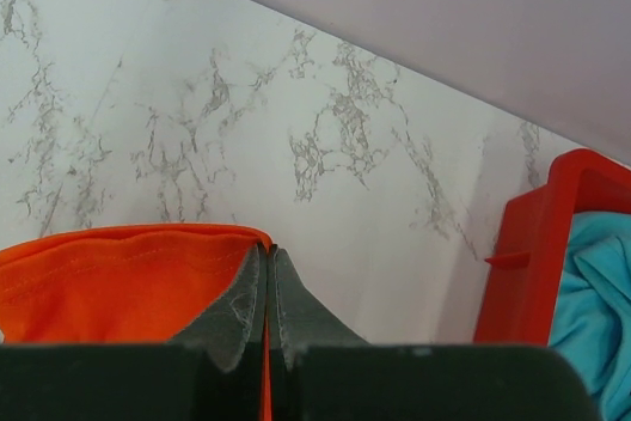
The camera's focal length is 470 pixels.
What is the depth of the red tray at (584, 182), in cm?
31.0
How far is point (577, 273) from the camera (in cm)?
30.5
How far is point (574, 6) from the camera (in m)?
0.280
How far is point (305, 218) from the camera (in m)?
0.327
